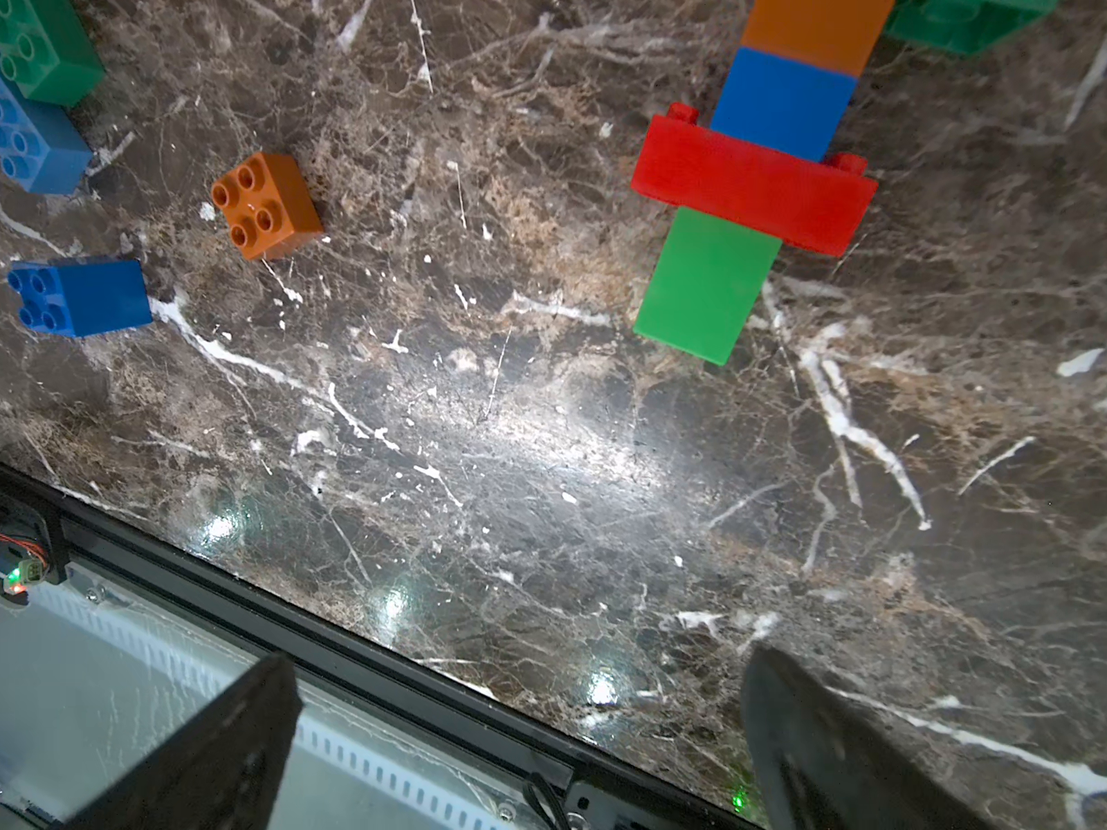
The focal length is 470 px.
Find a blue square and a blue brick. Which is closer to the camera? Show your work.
Blue square: pixel (79, 301), depth ≈ 22.8 cm
Blue brick: pixel (784, 99), depth ≈ 12.7 cm
Depths: 12.7 < 22.8
Answer: blue brick
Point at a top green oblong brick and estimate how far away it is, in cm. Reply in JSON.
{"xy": [47, 56], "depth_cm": 20.4}
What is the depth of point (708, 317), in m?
0.149
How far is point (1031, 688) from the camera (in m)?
0.188
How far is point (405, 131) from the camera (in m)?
0.189
